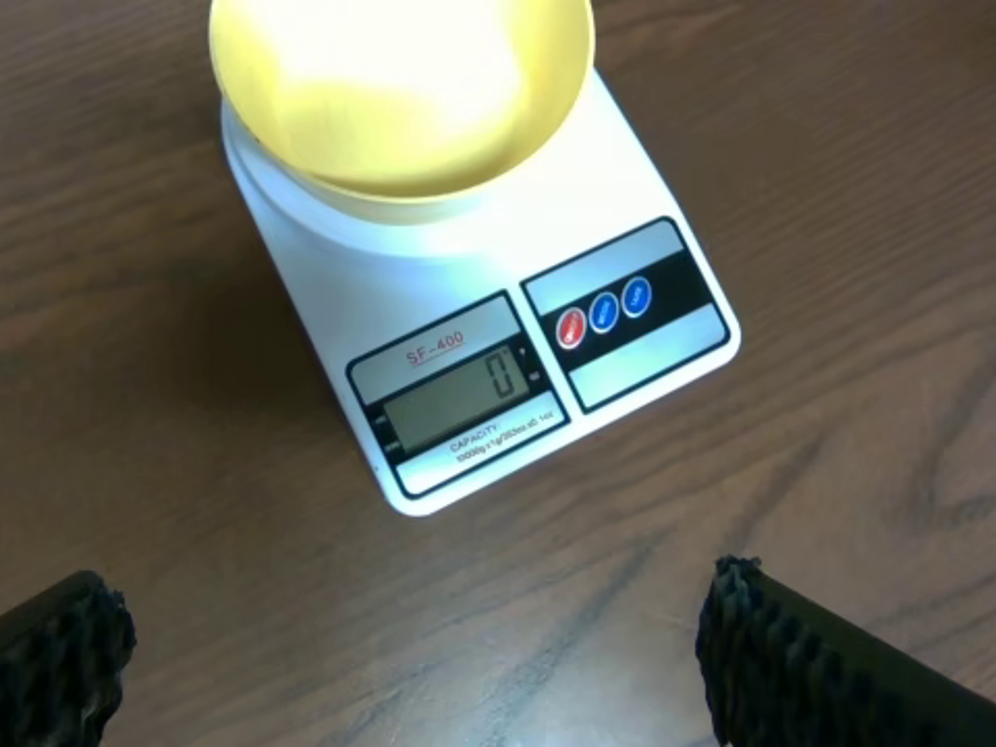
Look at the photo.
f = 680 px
The gap between the jaw tips and the display at pixel <455, 395> is about 6.1 inches.
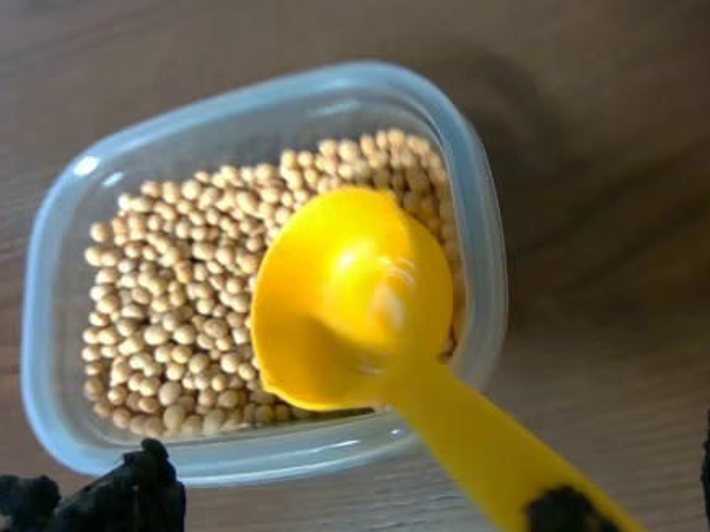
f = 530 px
The gap between the jaw tips and the tub at pixel <56, 326> is about 6.1 inches.
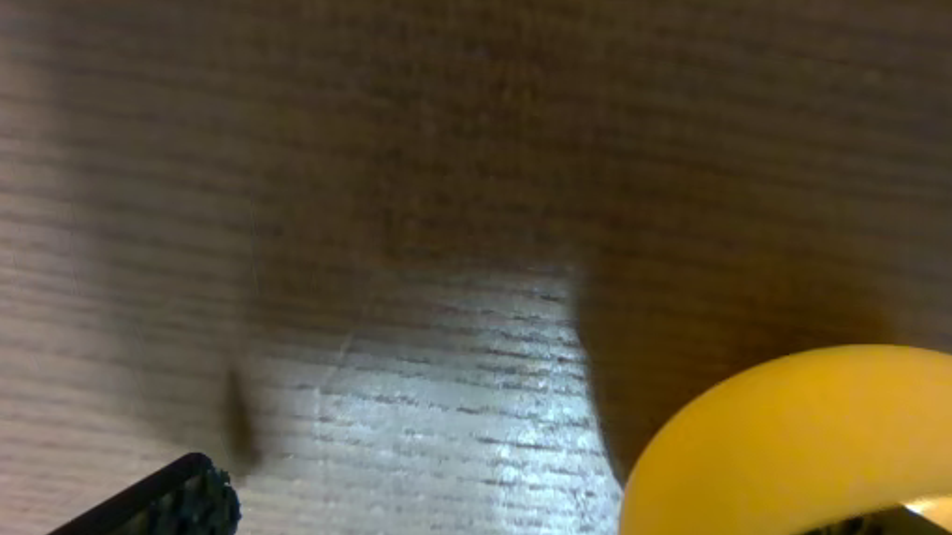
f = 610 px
The gap between the jaw tips and the scoop at pixel <788, 442> is about 1.8 inches.
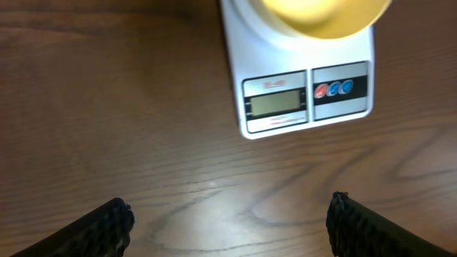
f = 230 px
The gap between the jaw tips and the bowl at pixel <325, 14> is about 7.8 inches.
